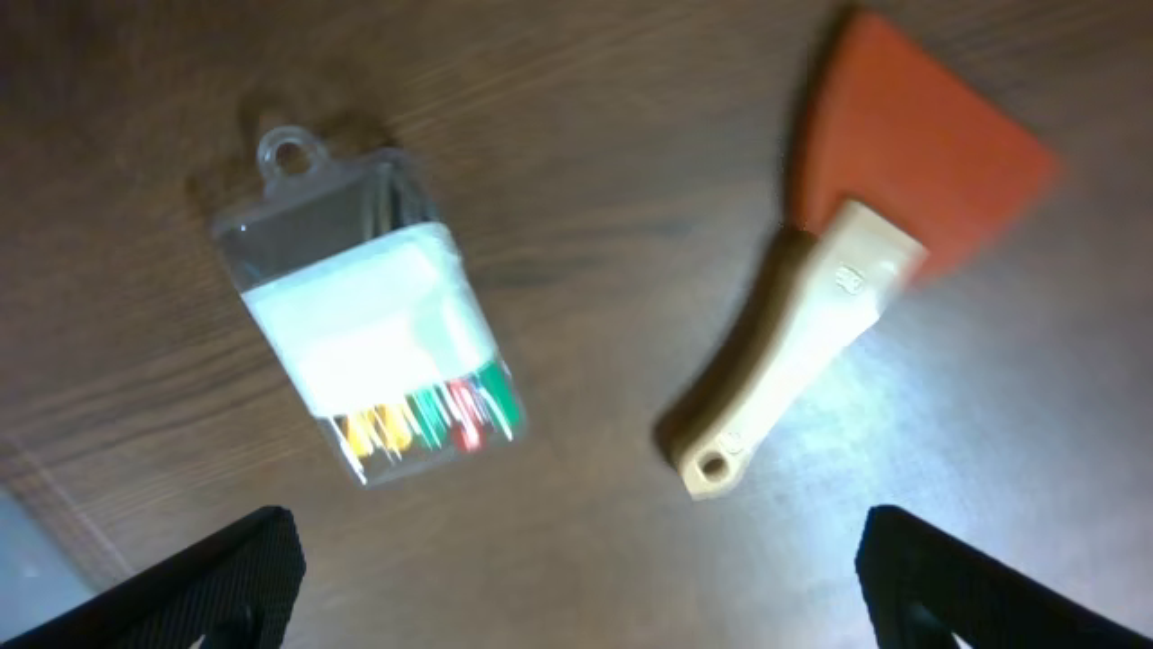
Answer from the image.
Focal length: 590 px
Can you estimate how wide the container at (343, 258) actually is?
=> About 7.0 cm
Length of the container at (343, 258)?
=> About 13.9 cm
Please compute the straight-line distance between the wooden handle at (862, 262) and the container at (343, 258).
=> About 17.9 cm
